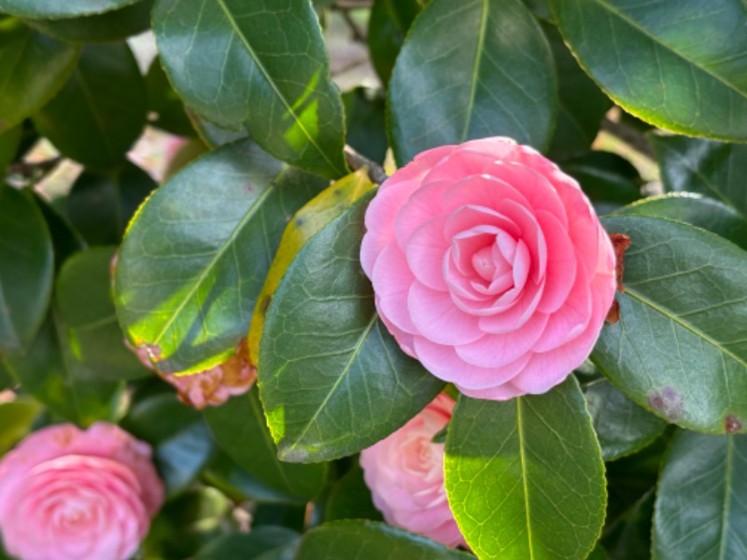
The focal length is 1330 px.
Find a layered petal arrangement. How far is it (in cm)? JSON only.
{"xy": [489, 266], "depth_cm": 36.5}
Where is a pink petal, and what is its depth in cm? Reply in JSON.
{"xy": [440, 316], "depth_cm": 36.9}
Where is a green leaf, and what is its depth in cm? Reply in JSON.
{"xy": [334, 354], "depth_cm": 38.6}
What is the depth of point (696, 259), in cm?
38.5
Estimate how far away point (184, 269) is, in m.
0.439
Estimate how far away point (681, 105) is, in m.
0.416
